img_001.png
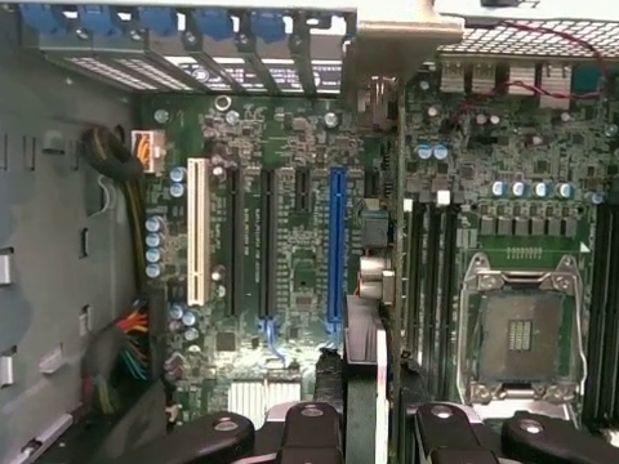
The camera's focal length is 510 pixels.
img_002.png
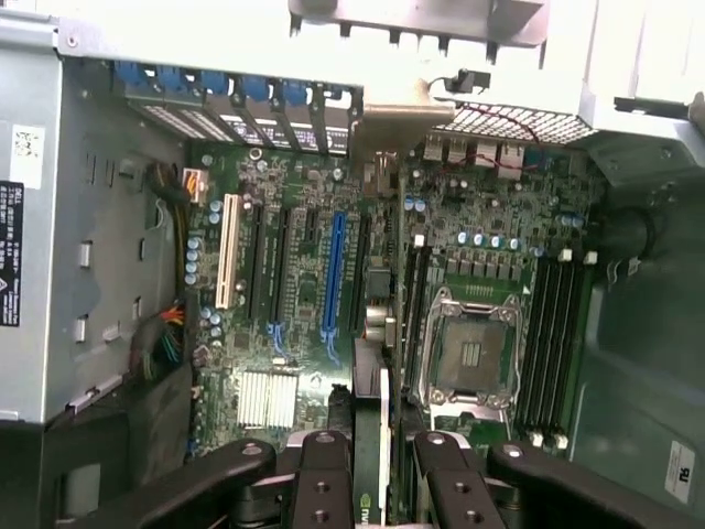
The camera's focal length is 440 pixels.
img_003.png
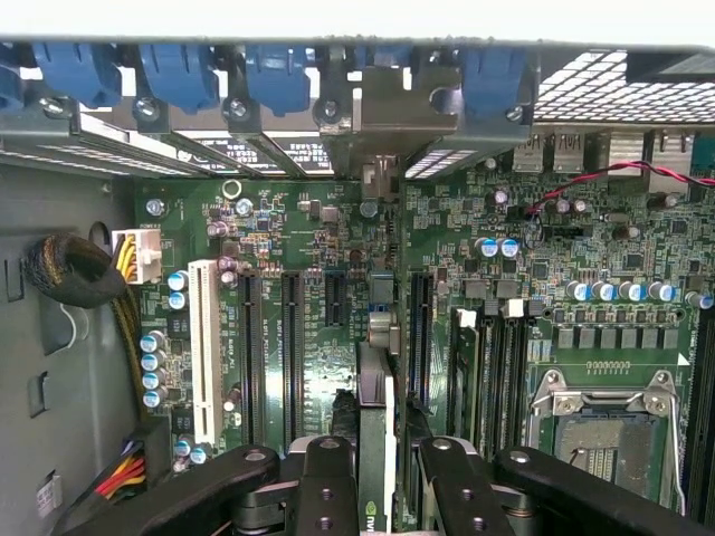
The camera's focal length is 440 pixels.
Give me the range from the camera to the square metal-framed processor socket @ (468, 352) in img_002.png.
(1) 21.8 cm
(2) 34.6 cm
(2) 34.6 cm

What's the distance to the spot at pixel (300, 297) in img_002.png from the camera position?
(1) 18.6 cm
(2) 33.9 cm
(2) 33.9 cm

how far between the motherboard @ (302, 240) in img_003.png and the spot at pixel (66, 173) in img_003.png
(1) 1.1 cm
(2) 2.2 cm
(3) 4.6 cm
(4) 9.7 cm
(4) 9.7 cm

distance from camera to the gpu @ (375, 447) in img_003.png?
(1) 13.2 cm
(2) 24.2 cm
(1) 13.2 cm

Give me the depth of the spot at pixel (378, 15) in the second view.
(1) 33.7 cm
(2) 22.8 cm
(1) 33.7 cm

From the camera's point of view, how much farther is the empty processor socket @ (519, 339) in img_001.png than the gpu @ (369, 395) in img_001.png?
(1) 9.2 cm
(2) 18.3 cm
(2) 18.3 cm

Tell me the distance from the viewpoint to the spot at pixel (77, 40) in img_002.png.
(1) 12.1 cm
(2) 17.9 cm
(2) 17.9 cm

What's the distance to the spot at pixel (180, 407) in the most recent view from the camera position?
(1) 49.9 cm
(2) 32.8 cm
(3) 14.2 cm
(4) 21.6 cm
(4) 21.6 cm

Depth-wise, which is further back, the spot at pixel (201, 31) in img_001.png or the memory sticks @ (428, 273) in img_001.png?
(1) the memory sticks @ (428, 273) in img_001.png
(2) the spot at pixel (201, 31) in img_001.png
(1) the memory sticks @ (428, 273) in img_001.png

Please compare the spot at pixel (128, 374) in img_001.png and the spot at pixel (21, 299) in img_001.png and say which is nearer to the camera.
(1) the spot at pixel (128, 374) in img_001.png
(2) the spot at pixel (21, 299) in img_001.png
(2) the spot at pixel (21, 299) in img_001.png

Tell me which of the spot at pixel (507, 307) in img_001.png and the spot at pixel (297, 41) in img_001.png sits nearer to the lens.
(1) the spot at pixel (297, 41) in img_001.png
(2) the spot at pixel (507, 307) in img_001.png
(1) the spot at pixel (297, 41) in img_001.png

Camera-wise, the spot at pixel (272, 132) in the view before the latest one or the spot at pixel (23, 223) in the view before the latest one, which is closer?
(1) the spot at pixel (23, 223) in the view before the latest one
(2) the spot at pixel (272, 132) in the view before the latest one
(1) the spot at pixel (23, 223) in the view before the latest one

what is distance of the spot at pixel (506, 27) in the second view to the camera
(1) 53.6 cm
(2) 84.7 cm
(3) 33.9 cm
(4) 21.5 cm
(3) 33.9 cm

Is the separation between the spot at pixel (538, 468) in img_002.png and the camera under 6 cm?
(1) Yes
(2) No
(2) No

